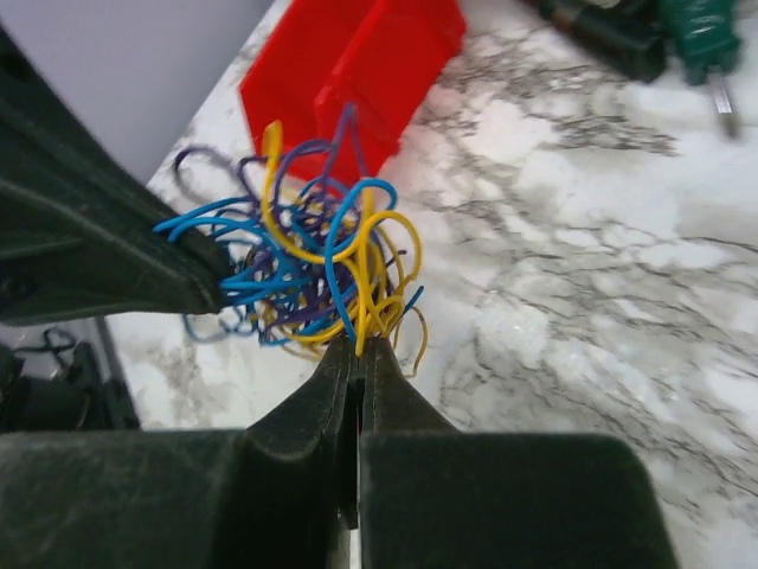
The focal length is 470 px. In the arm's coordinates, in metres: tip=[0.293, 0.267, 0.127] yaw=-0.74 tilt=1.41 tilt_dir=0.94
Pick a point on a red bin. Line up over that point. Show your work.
Red bin: at (372, 53)
Spot straight below the gripper: (494, 417)
Offset right in the image ≈ -0.028 m
Offset up in the image ≈ 0.231 m
Image right, in the arm's axes = (cos(yaw), sin(yaw)) = (cos(-0.74), sin(-0.74)) = (0.738, -0.674)
Image up, in the arm's axes = (-sin(yaw), cos(yaw)) = (0.674, 0.738)
Move = offset right × image right + offset up × image up = -0.028 × (0.738, -0.674) + 0.231 × (0.674, 0.738) = (0.135, 0.189) m
New position = tip + move = (0.293, 0.267) + (0.135, 0.189) = (0.428, 0.456) m
Length of the move = √(0.135² + 0.189²) = 0.232 m
Lined up to begin with (within 0.02 m)? 0.232 ≥ 0.02, so no
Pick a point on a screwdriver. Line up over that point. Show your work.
Screwdriver: at (699, 26)
Spot straight below the gripper: (494, 417)
Offset right in the image ≈ 0.137 m
Offset up in the image ≈ 0.157 m
Image right, in the arm's axes = (cos(yaw), sin(yaw)) = (cos(-0.74), sin(-0.74)) = (0.738, -0.674)
Image up, in the arm's axes = (-sin(yaw), cos(yaw)) = (0.674, 0.738)
Move = offset right × image right + offset up × image up = 0.137 × (0.738, -0.674) + 0.157 × (0.674, 0.738) = (0.207, 0.024) m
New position = tip + move = (0.293, 0.267) + (0.207, 0.024) = (0.500, 0.291) m
Length of the move = √(0.207² + 0.024²) = 0.208 m
Lined up to begin with (within 0.02 m)? 0.208 ≥ 0.02, so no
